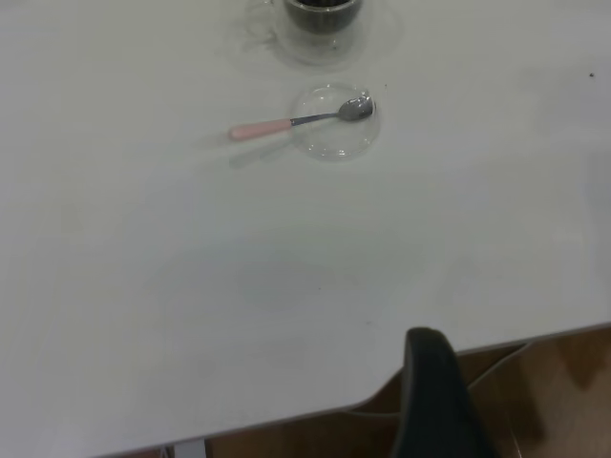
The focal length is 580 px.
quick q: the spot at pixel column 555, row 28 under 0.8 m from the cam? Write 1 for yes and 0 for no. 1
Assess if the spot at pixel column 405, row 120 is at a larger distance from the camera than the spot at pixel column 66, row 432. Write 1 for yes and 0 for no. 1
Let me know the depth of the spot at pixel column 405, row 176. I'd say 0.525 m.
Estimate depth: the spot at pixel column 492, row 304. It's roughly 0.475 m from the lens.
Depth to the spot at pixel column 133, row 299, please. 0.482 m.
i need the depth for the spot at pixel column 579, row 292 Around 0.478 m.
